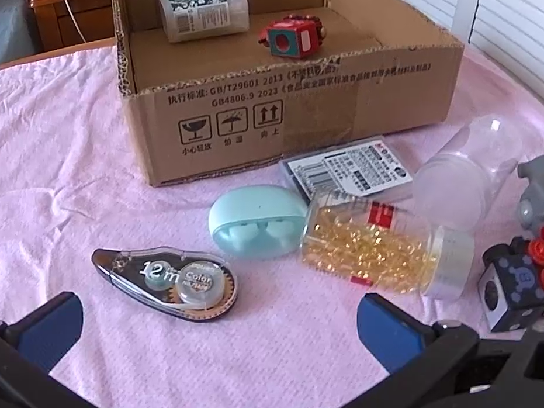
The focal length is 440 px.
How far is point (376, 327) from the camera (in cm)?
12.2
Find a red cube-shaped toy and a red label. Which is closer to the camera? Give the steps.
Red cube-shaped toy: at (298, 37), depth ≈ 35.4 cm
Red label: at (382, 214), depth ≈ 21.1 cm
Compare the depths: 21.1 < 35.4
Answer: red label
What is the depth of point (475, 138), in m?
0.256
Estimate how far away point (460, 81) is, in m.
0.385
